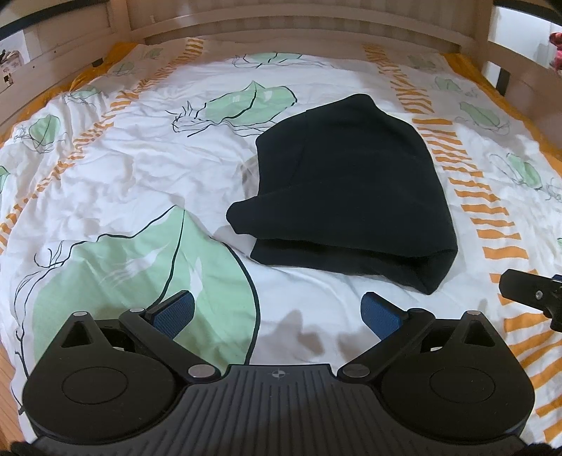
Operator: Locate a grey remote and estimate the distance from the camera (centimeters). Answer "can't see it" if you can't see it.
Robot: can't see it
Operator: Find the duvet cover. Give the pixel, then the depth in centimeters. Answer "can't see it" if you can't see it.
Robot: (116,182), 36.0 centimeters
